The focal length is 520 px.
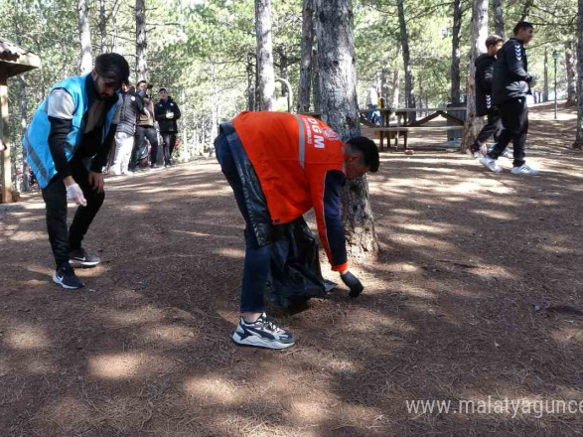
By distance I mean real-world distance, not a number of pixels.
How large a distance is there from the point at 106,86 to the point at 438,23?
3243 centimetres

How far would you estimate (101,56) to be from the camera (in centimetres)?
330

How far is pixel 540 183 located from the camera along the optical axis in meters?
6.49

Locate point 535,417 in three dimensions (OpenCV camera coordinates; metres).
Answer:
(1.10, 0.90, 2.51)

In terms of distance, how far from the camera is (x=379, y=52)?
30.5 metres

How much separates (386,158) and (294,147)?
687 centimetres

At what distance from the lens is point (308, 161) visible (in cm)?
292

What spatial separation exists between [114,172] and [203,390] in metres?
9.20

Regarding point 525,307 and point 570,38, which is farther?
point 570,38

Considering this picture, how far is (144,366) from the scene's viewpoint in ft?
9.07

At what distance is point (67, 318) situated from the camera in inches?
127

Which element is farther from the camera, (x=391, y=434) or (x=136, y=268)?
(x=136, y=268)

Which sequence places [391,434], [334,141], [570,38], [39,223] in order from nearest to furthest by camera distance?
[391,434] → [334,141] → [39,223] → [570,38]

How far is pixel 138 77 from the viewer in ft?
46.9

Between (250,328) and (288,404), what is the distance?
59 cm

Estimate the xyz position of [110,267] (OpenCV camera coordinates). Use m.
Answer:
(-1.47, 0.40, 4.15)

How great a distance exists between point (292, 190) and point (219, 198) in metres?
3.35

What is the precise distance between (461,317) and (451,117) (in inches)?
348

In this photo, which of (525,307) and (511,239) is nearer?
(525,307)

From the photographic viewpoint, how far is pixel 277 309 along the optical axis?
3463 millimetres

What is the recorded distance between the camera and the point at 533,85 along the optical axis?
6.66m

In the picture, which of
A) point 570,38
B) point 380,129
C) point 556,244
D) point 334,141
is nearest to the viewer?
point 334,141

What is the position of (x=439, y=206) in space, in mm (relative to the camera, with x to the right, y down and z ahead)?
(1500, -127, 5573)
